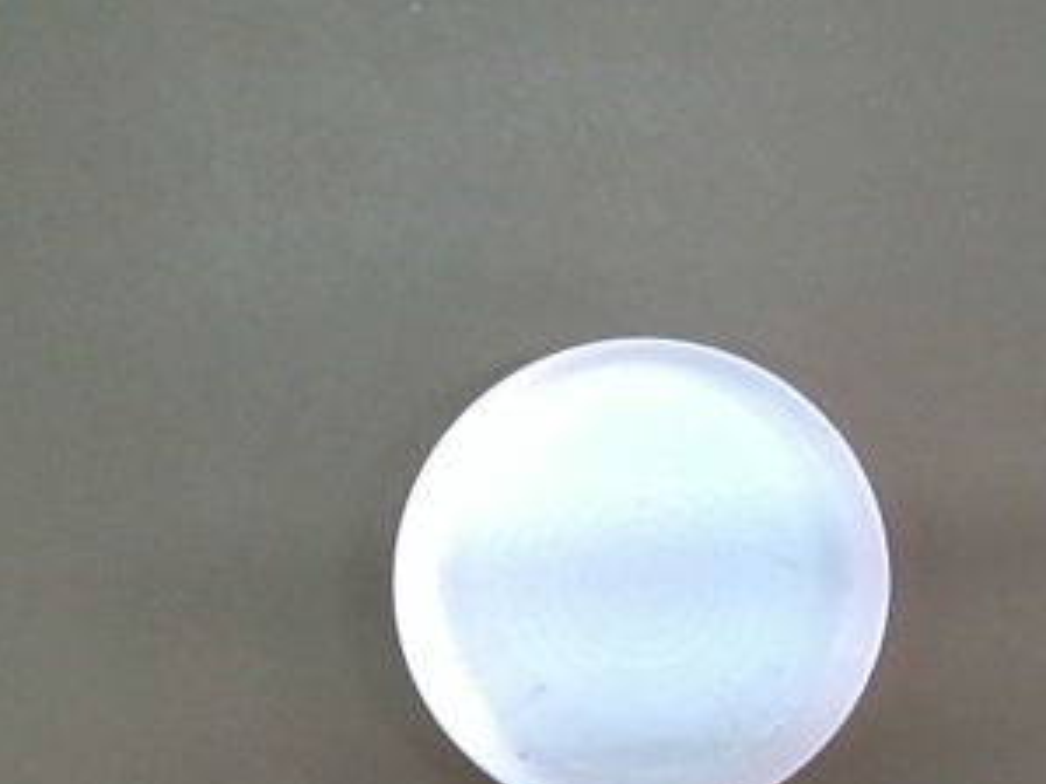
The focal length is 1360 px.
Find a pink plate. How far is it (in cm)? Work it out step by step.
Location: (641, 579)
Edges: (393, 582), (890, 582)
Size in pixels = 890 - 393 = 497 px
True size ≈ 18.6 cm
Depth = focal length × true size / size in pixels = 1360 × 18.6 / 497 = 50.9 cm
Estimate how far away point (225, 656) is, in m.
0.52
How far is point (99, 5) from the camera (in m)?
0.48
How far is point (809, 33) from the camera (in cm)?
49.1
